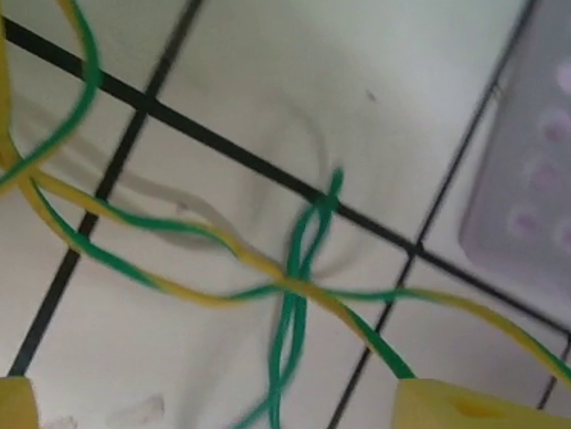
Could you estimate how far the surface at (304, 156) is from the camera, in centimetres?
16.3 cm
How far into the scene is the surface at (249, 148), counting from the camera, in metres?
0.153 m
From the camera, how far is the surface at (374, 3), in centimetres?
16.4 cm
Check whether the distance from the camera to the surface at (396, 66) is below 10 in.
yep
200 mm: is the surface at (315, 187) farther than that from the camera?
nope
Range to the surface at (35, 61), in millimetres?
120 mm
